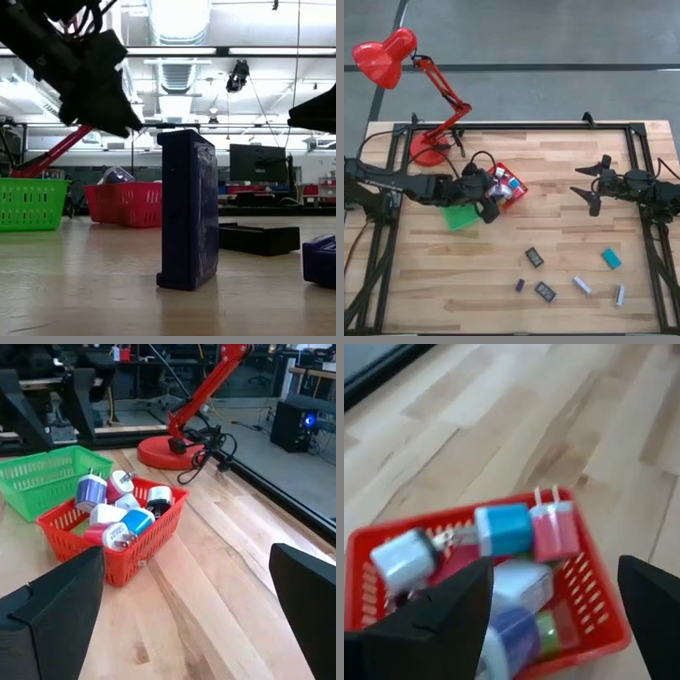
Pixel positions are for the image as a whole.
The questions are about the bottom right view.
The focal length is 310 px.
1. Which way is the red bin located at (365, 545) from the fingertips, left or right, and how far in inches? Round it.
Left 5 inches.
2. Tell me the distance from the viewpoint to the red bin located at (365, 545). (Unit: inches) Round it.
8 inches.
